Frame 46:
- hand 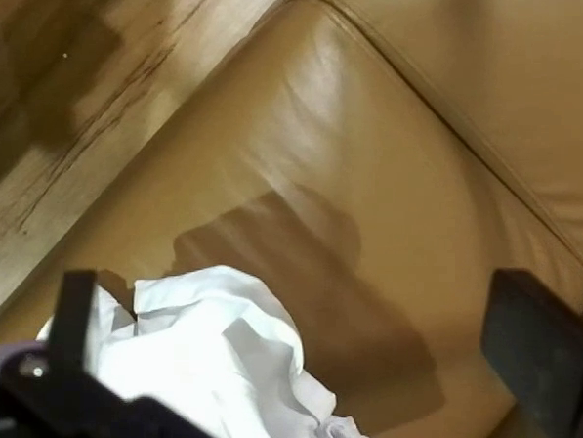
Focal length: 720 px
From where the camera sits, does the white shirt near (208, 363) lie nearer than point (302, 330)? yes
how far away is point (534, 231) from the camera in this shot 34.6 inches
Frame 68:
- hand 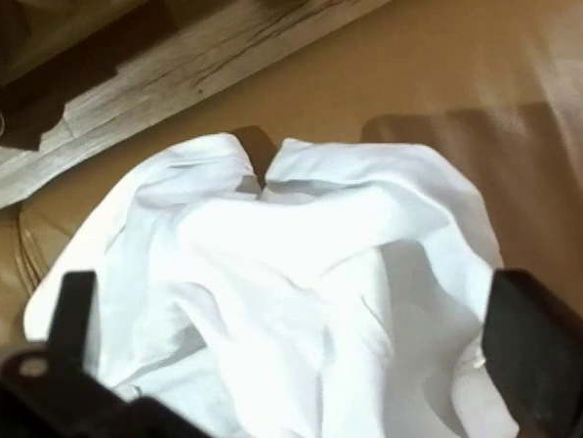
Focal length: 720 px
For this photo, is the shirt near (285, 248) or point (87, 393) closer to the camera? point (87, 393)
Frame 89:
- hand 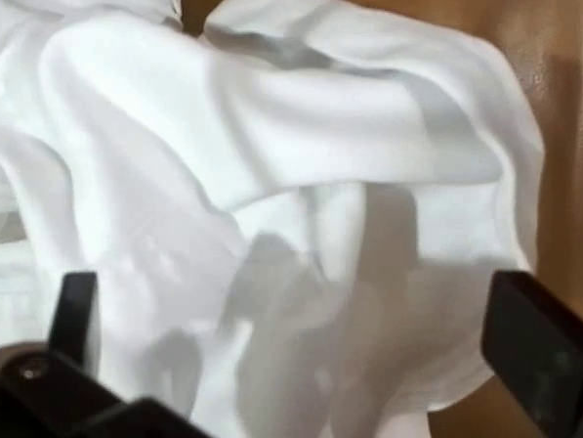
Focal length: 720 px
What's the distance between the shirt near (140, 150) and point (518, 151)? 4.1 inches
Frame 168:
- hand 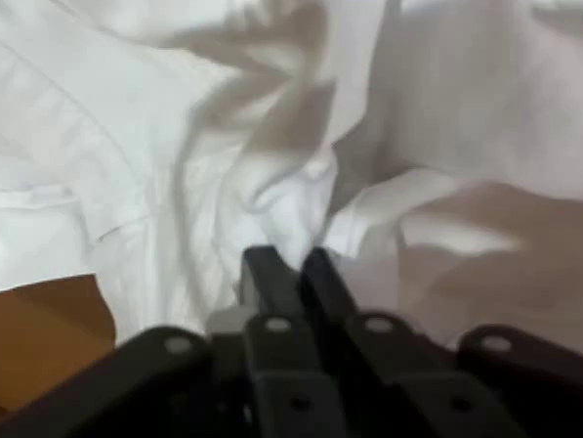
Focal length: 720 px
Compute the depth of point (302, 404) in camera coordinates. 3.9 inches
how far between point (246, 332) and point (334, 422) 1.3 inches
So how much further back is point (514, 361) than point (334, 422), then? 1.1 inches
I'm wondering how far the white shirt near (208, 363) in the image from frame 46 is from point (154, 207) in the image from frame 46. 9.6 inches
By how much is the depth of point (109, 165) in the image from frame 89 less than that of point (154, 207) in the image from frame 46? 21.3 inches
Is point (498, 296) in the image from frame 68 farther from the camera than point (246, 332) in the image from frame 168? yes
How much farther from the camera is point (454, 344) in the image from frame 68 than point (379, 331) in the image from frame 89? 5.5 inches
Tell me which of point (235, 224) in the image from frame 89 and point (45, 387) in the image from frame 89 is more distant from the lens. point (235, 224) in the image from frame 89
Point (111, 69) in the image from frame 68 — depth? 38.9 inches
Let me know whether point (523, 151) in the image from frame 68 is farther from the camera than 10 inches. yes
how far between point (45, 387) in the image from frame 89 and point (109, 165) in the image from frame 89 4.1 inches
